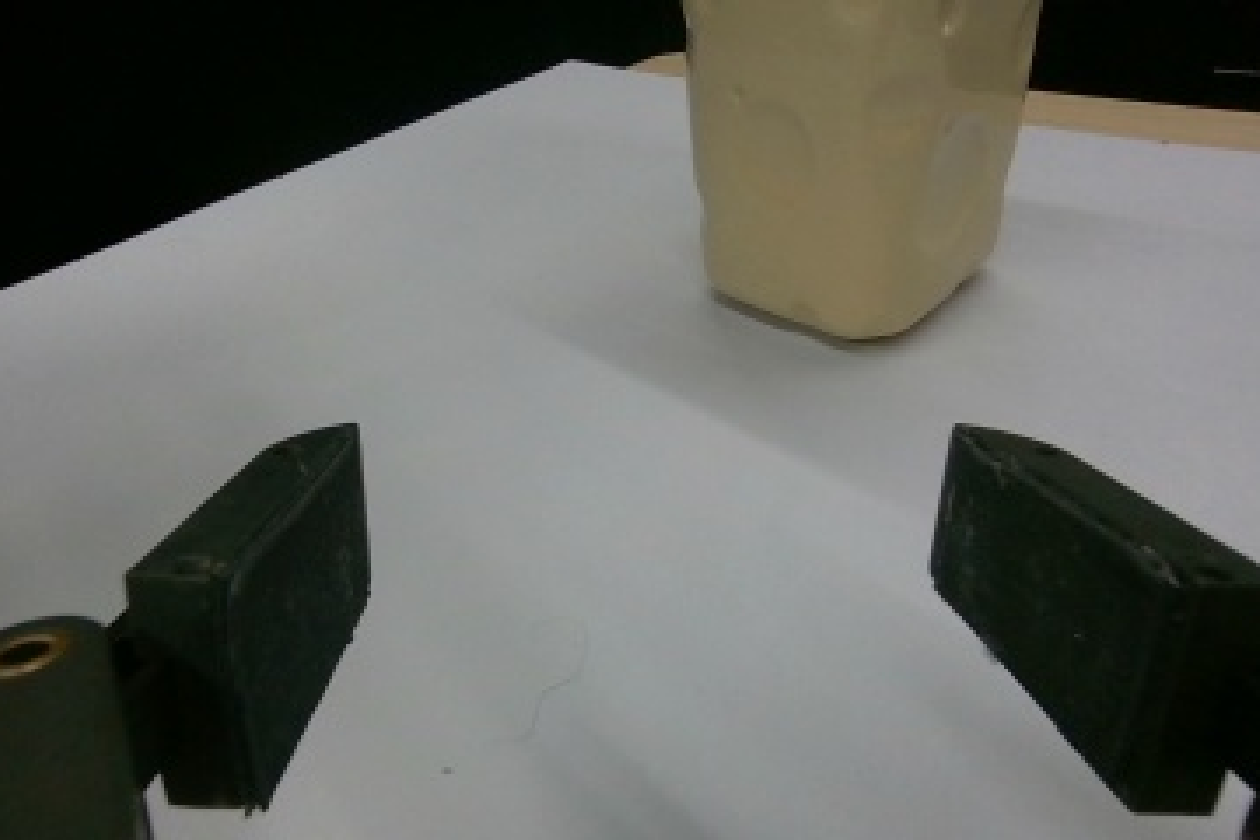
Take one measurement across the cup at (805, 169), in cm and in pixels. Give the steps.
Actual size ≈ 9.6 cm
Edges: (694, 169), (1009, 169)
Size in the image = 1009 - 694 = 315 px
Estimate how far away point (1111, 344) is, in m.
0.23
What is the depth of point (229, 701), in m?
0.06
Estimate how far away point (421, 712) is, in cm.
17.1
